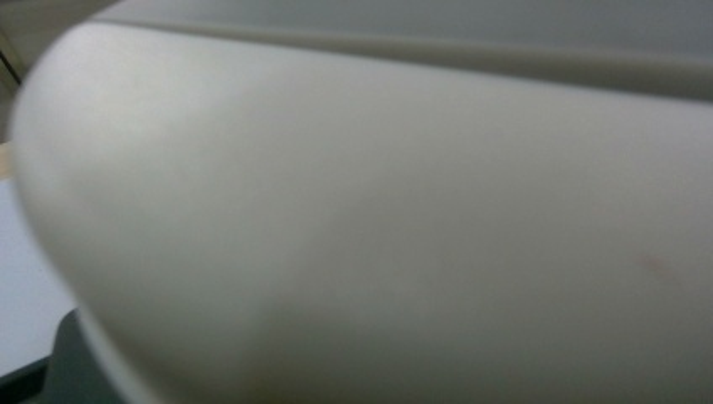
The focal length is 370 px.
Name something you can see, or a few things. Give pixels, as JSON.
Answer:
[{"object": "white lid", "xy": [379, 209]}]

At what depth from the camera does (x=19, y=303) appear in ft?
0.483

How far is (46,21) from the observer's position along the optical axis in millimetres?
1008

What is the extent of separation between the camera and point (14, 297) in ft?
0.490

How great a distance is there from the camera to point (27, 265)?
0.530 ft

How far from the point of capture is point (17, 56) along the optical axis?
1.000m

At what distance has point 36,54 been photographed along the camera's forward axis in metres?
1.024

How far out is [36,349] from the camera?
0.133 meters
